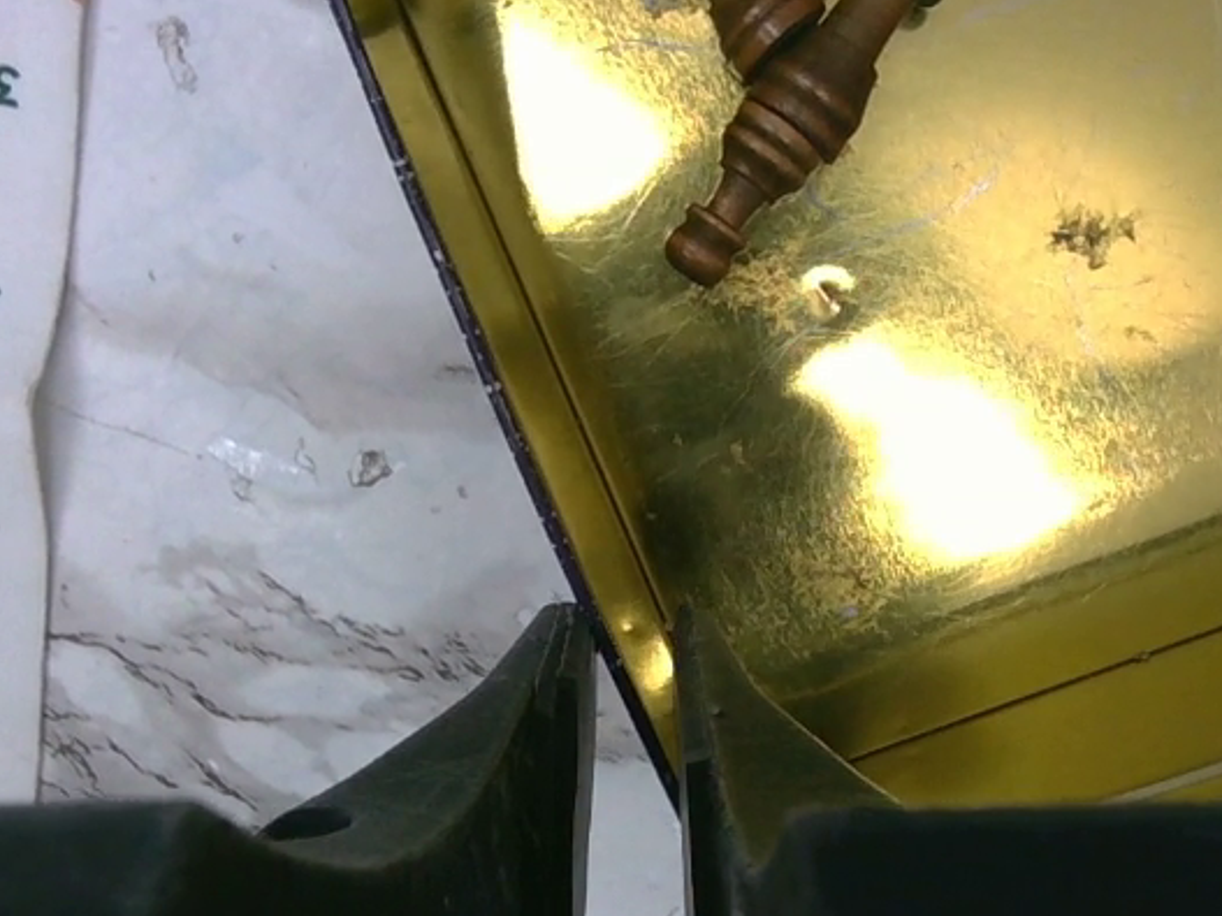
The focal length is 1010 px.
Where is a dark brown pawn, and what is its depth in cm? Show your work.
Pixel: (796, 121)
Endpoints: (766, 69), (855, 127)
Span in the image = sqrt((855 - 766)^2 + (127 - 69)^2) = 106 px
Physical span ≈ 1.6 cm
Depth = focal length * physical span / span in the image = 1010 * 1.6 / 106 = 15.2 cm
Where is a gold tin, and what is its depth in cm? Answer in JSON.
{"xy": [1144, 515], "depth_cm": 17.6}
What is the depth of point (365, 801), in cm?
7.7
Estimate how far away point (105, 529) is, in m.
0.193
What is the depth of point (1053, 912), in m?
0.032
